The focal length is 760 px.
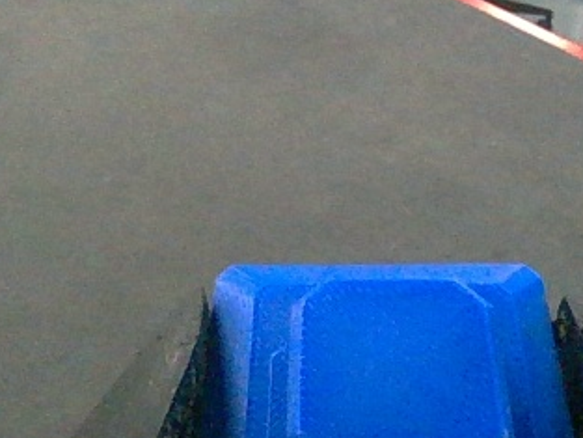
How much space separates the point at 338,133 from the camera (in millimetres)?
591

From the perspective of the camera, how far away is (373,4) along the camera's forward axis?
840 mm

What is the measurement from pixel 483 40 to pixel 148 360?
741 millimetres

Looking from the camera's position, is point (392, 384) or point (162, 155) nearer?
point (392, 384)

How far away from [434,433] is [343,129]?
52.6cm

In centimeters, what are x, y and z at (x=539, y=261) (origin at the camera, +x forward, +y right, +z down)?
(45.9, 15.2, 2.6)

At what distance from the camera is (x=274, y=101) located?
0.634 meters

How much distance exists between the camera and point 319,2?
84.2 centimetres

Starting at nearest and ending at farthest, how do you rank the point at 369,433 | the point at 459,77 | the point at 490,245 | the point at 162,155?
the point at 369,433, the point at 490,245, the point at 162,155, the point at 459,77

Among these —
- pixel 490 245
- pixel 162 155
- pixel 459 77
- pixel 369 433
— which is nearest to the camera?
pixel 369 433

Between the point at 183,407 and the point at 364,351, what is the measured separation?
0.020 meters

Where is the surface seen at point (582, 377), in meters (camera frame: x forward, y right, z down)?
(0.087, 0.033, 0.018)

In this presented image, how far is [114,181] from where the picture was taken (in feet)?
1.725

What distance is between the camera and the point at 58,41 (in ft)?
2.413

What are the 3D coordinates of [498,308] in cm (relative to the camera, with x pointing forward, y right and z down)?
(8.7, 2.4, 1.0)

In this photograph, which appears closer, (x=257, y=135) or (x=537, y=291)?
(x=537, y=291)

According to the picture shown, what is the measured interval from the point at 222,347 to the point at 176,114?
536 mm

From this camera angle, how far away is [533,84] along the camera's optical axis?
0.675 m

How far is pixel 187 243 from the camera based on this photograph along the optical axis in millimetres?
469

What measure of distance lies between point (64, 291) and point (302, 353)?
373 millimetres

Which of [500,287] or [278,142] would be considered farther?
[278,142]

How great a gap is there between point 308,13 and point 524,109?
287 mm

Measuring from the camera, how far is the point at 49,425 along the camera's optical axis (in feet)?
1.169
